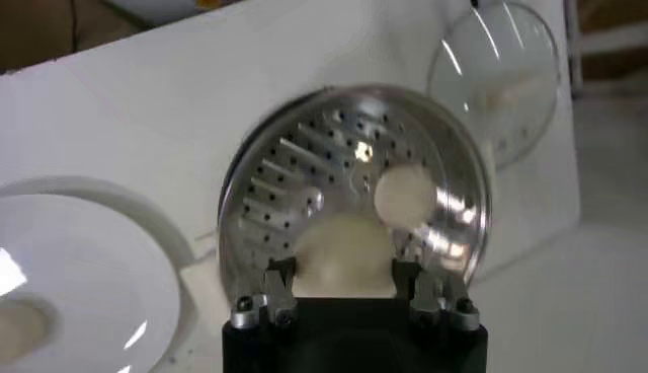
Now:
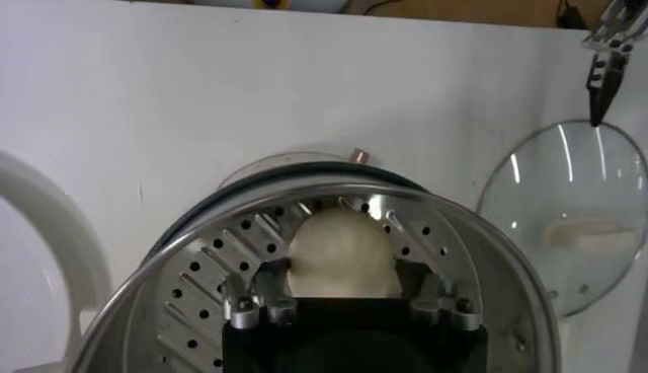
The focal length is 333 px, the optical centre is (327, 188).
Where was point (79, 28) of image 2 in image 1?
[99, 69]
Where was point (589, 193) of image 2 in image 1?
[506, 58]
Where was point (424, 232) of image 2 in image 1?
[385, 119]
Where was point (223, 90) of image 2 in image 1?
[214, 77]
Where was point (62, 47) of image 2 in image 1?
[93, 87]
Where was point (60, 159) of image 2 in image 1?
[122, 167]
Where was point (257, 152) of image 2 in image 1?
[255, 114]
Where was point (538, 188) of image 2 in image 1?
[466, 68]
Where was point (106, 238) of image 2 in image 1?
[175, 212]
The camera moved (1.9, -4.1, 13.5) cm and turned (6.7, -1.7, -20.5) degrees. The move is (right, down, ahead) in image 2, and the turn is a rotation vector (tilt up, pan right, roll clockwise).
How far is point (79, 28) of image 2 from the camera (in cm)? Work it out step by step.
In image 1: (99, 69)
Lens distortion: small
Corrected for the turn = (99, 69) rotated by (-6.7, 1.7, 20.5) degrees = (168, 47)
Parallax in x = 168 - 79 = 89 px
Pixels from centre = 168 - 327 = -159 px
Depth = (focal length · move right - pixels from centre · move ahead) / parallax = (333 · 1.9 - (-159) · 13.5) / 89 = (632.7 - (-2146.5)) / 89 = 2779.2 / 89 = 31.2 cm
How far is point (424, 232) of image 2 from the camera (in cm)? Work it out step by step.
In image 1: (385, 119)
Lens distortion: small
Corrected for the turn = (385, 119) rotated by (-6.7, 1.7, 20.5) degrees = (408, 184)
Parallax in y = 184 - 232 = -48 px
Pixels from centre = 184 - 188 = -4 px
Depth = (focal length · move down - pixels from centre · move ahead) / parallax = (333 · (-4.1) - (-4) · 13.5) / (-48) = (-1365.3 - (-54)) / (-48) = -1311.3 / (-48) = 27.3 cm
